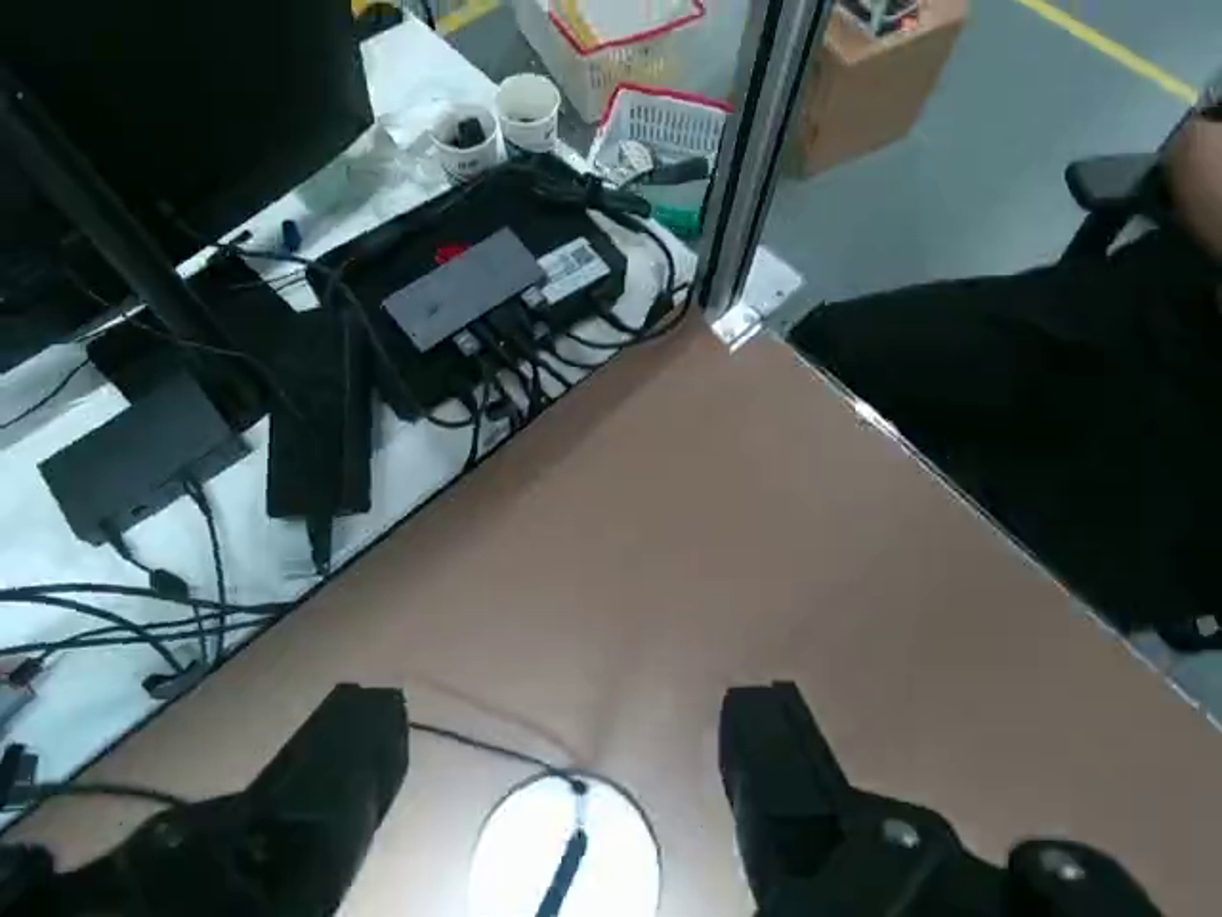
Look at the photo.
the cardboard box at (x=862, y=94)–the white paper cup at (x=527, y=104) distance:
116.5 centimetres
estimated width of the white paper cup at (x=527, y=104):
6.3 centimetres
